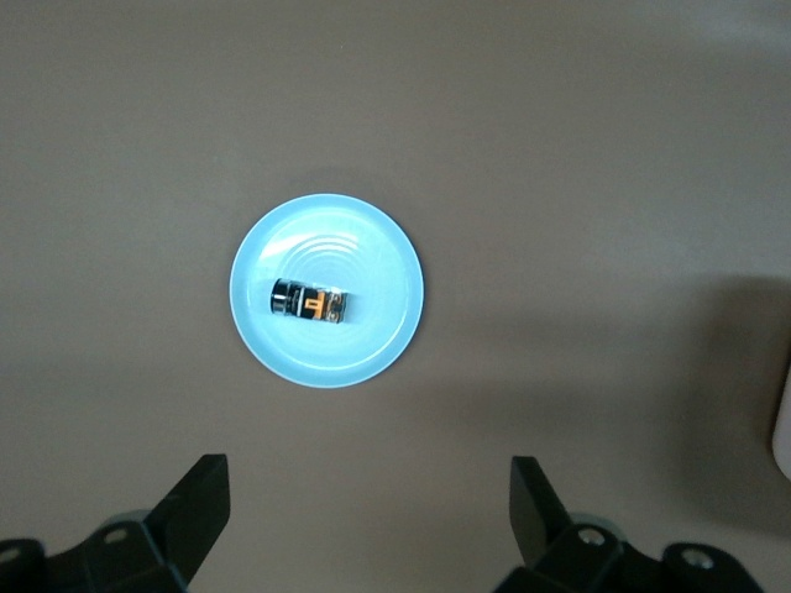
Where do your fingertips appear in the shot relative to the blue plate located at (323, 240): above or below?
The fingertips appear below the blue plate located at (323, 240) in the shot.

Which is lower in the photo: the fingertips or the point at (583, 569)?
In the photo, the point at (583, 569) appears lower than the fingertips.

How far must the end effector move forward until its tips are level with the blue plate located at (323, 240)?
I'd say 31.2 centimetres.

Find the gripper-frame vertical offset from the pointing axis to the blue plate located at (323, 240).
The gripper should go 9.5 centimetres up.

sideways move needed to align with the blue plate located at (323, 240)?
Should be 6.4 centimetres left.

